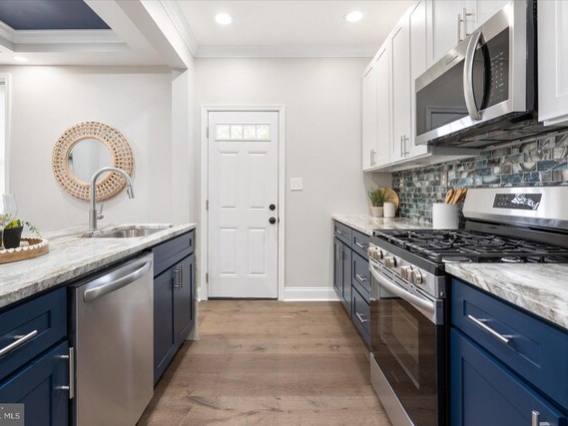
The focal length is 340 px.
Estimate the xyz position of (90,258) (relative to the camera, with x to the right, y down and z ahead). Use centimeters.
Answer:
(-69, 16, 120)

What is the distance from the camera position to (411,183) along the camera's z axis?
320 cm

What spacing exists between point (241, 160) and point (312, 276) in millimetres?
1458

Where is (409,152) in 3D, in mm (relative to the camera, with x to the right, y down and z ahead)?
(847, -411, 2340)

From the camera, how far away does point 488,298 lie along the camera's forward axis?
943 millimetres

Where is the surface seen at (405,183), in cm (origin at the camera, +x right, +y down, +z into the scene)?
(117, -29, 335)

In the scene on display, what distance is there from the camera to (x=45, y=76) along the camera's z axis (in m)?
3.57

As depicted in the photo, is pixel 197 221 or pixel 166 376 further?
pixel 197 221

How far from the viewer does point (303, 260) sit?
144 inches

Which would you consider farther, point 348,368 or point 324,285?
point 324,285

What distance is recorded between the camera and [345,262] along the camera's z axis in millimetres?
2979

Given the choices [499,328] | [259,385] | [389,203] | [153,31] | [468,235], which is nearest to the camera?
[499,328]

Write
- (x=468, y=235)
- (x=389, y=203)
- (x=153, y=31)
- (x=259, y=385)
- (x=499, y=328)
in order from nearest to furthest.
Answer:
(x=499, y=328) → (x=468, y=235) → (x=259, y=385) → (x=153, y=31) → (x=389, y=203)

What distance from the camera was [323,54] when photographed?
3586 mm

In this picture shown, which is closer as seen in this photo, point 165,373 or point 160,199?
point 165,373

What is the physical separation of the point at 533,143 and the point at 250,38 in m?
2.63

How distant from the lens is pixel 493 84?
138 cm

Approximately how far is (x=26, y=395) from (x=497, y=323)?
1241 mm

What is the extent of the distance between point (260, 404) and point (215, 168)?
239cm

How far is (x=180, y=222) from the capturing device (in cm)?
332

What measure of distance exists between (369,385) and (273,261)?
1.81 m

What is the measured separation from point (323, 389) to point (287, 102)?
2741 mm

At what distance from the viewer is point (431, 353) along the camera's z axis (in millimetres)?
1187
